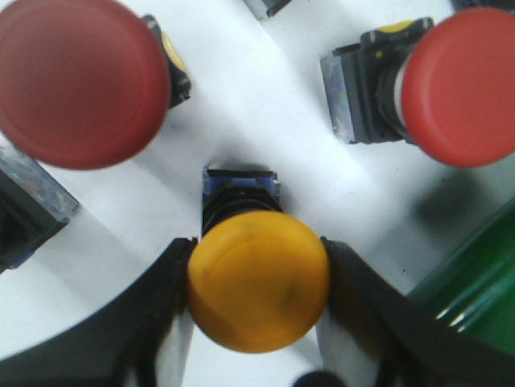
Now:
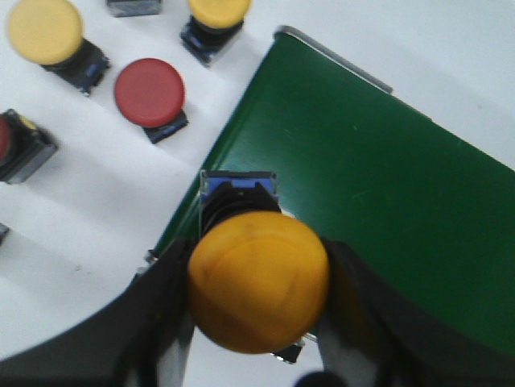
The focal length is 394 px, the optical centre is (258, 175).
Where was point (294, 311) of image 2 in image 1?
moved
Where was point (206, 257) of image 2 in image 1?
moved
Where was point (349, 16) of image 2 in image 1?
out of view
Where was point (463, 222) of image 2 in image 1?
out of view
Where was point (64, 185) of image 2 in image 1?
[181, 159]
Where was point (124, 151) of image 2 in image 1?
[288, 132]
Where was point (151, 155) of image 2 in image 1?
[327, 151]
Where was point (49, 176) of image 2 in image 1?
[162, 137]
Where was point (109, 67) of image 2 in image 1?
out of view
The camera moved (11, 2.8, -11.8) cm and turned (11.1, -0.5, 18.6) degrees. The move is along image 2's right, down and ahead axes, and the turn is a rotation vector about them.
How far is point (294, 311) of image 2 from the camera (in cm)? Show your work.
Match in image 1: it moved, so can't triangulate
Estimated depth ≈ 10.2 cm
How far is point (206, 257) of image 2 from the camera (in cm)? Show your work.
Match in image 1: it moved, so can't triangulate
Estimated depth ≈ 10.1 cm
